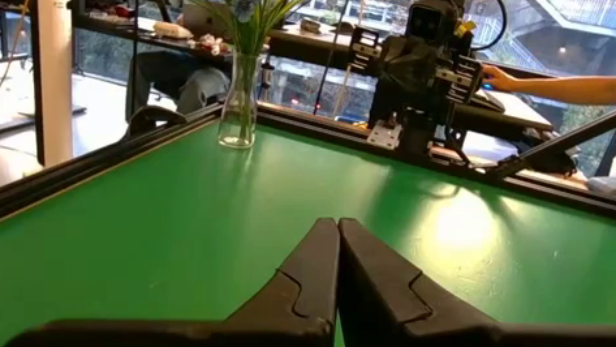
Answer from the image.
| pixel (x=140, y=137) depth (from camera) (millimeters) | 568 |
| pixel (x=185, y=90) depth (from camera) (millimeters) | 2379 |
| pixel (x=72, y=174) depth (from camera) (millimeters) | 455 |
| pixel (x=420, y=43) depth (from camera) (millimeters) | 557 |
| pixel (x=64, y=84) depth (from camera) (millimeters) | 2019 |
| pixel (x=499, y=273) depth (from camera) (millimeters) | 463 |
